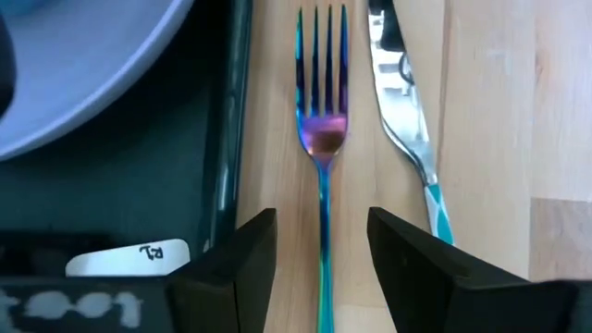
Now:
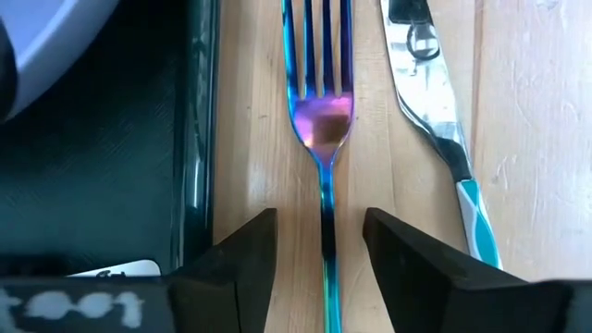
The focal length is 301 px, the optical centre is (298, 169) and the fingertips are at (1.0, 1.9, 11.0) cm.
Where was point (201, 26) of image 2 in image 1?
[236, 54]
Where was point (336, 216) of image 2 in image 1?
[330, 210]
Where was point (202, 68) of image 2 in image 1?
[234, 87]
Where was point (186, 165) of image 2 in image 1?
[219, 168]
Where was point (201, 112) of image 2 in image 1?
[232, 126]
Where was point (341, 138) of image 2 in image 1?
[337, 148]
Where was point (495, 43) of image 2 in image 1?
[456, 83]
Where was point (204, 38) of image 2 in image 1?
[238, 63]
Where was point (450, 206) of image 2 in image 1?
[419, 205]
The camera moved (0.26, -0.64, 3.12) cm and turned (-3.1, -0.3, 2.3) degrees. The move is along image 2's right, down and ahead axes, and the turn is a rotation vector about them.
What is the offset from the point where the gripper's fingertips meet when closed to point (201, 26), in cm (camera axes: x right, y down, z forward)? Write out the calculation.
Same point in image 1: (236, 54)
Lens distortion: small
With the camera's turn undone = (236, 54) rotated by (3.1, 0.3, -2.3) degrees = (231, 38)
Parallax in x = 231 − 201 = 30 px
Pixels from centre = 231 − 298 = -67 px
Depth = (focal length × move right − pixels from centre × move ahead) ÷ parallax = (301 × 0.26 − (-67) × 3.12) ÷ 30 = (78.26 − (-209.04)) ÷ 30 = 287.3 ÷ 30 = 9.6 cm
Right of the camera = (x − centre x) × depth ÷ focal length = (201 − 298) × 9.6 ÷ 301 = -3.1 cm
Down from the camera = (y − centre y) × depth ÷ focal length = (26 − 169) × 9.6 ÷ 301 = -4.6 cm
Offset = (right, down, depth) − fingertips = (-3.1, -4.6, 9.6) − (1.0, 1.9, 11.0) = (-4.1, -6.5, -1.4) cm
Between the fingers? no
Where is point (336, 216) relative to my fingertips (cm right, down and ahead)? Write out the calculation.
Same point in image 1: (330, 210)
Lens distortion: small
With the camera's turn undone = (330, 210) rotated by (3.1, 0.3, -2.3) degrees = (333, 192)
Parallax in y = 192 − 216 = -24 px
Pixels from centre = 192 − 169 = 23 px
Depth = (focal length × move down − pixels from centre × move ahead) ÷ parallax = (301 × (-0.64) − 23 × 3.12) ÷ (-24) = (-192.64 − 71.76) ÷ (-24) = -264.4 ÷ (-24) = 11.0 cm
Right of the camera = (x − centre x) × depth ÷ focal length = (336 − 298) × 11.0 ÷ 301 = 1.4 cm
Down from the camera = (y − centre y) × depth ÷ focal length = (216 − 169) × 11.0 ÷ 301 = 1.7 cm
Offset = (right, down, depth) − fingertips = (1.4, 1.7, 11.0) − (1.0, 1.9, 11.0) = (0.4, -0.2, 0.0) cm
Between the fingers? yes
